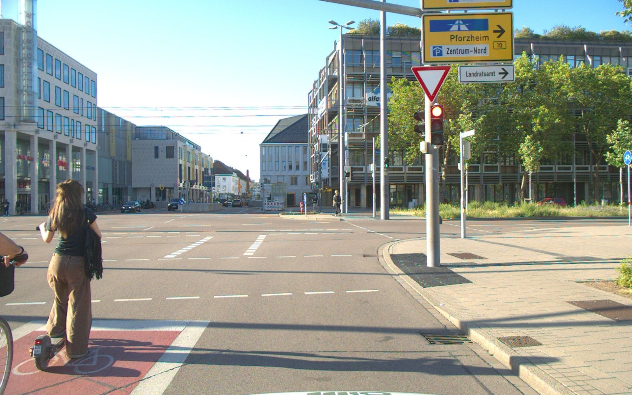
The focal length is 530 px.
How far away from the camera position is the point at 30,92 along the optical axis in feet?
201

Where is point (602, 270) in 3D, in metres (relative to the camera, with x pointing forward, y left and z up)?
(9.70, -5.13, -1.33)

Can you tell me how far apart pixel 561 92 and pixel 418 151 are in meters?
18.1

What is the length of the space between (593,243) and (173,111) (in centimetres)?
2595

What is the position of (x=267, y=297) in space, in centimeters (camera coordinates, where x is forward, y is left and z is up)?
(789, 80, -146)

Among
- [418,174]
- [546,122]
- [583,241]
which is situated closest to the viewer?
[583,241]

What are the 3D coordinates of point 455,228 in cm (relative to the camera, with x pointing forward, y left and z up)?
(2354, -595, -146)

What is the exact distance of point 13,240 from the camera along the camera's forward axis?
121 inches

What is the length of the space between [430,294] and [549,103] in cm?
5605

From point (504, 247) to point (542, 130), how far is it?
145 feet

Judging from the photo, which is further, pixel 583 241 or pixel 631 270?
pixel 583 241

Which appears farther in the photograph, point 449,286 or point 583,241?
point 583,241

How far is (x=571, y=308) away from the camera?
22.2 ft

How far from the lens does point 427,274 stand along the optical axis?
10.2m

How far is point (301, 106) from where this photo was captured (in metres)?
34.2

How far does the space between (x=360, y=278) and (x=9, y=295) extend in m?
7.03

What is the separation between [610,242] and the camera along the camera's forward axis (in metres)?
15.4

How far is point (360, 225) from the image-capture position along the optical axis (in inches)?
976

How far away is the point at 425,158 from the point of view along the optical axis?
6678 cm

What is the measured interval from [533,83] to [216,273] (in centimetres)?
6691

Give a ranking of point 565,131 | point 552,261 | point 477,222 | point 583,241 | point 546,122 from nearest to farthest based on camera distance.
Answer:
point 552,261 < point 583,241 < point 477,222 < point 546,122 < point 565,131

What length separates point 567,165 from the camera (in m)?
69.9

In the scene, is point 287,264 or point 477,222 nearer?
point 287,264
